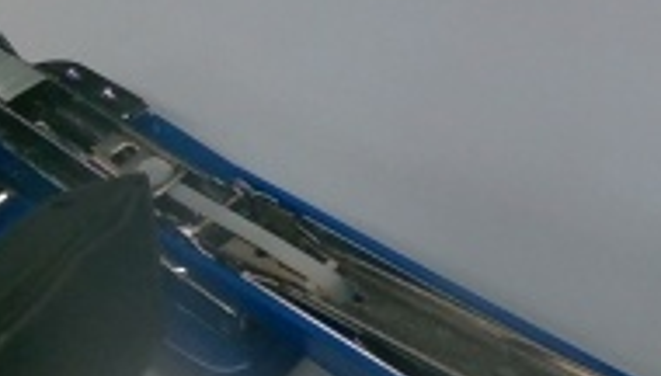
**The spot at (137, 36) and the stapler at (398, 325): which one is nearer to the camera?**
Of the spot at (137, 36) and the stapler at (398, 325), the camera is closer to the stapler at (398, 325).

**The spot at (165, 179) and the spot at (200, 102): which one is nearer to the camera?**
Of the spot at (165, 179) and the spot at (200, 102), the camera is closer to the spot at (165, 179).

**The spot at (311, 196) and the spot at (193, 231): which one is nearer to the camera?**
Of the spot at (311, 196) and the spot at (193, 231), the camera is closer to the spot at (193, 231).

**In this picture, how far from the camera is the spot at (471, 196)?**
Seen from the camera, the spot at (471, 196) lies at a depth of 0.209 m.

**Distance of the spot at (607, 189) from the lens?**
The spot at (607, 189) has a depth from the camera of 0.203 m.

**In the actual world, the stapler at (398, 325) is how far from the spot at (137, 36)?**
Going straight from the stapler at (398, 325) to the spot at (137, 36) covers 0.178 m.

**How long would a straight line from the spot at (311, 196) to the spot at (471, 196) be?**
The spot at (471, 196) lies at a distance from the spot at (311, 196) of about 0.045 m.

